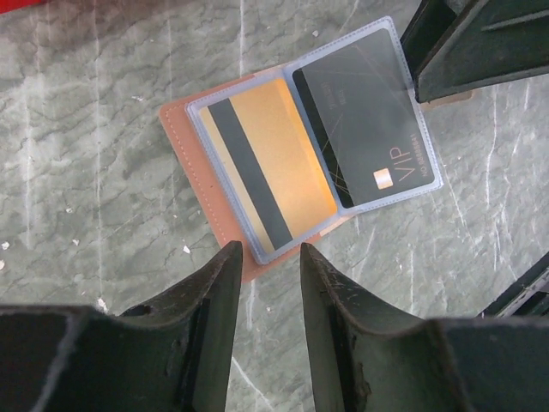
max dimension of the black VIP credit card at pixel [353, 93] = 0.083 m
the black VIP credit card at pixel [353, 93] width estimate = 0.052 m
